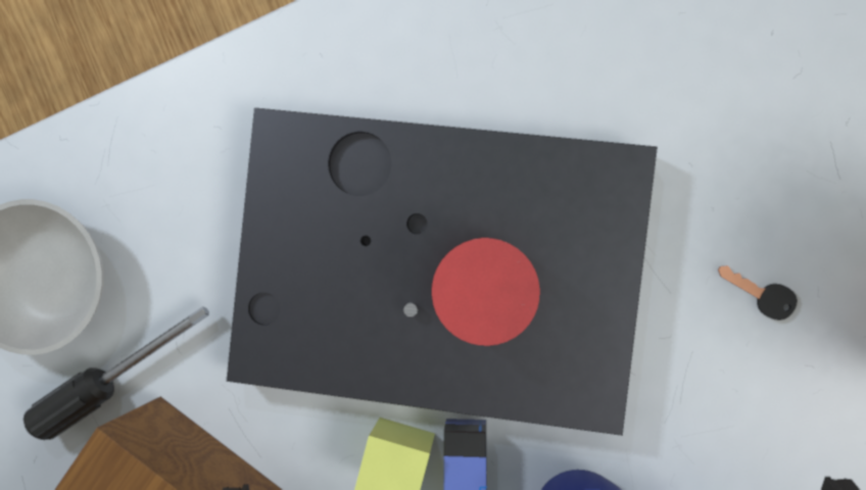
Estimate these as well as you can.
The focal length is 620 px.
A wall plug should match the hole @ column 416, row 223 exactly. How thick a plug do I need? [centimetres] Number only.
1
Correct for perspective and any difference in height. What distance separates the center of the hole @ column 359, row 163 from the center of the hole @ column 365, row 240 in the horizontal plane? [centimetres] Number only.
4
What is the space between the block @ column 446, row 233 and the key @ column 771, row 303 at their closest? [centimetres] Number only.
4
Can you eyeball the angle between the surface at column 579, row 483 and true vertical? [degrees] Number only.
8
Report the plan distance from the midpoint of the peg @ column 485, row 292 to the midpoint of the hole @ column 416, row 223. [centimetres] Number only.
5
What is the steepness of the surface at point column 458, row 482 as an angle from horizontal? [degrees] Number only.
0
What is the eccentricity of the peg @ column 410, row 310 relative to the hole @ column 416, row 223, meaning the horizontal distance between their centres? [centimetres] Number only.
4
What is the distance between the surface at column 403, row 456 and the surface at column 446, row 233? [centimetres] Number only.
12
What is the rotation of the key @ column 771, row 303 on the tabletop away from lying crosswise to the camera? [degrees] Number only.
31
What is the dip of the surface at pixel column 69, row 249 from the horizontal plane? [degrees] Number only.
1
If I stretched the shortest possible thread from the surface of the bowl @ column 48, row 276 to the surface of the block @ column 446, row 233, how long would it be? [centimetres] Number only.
8
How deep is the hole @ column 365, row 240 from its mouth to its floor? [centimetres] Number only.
1
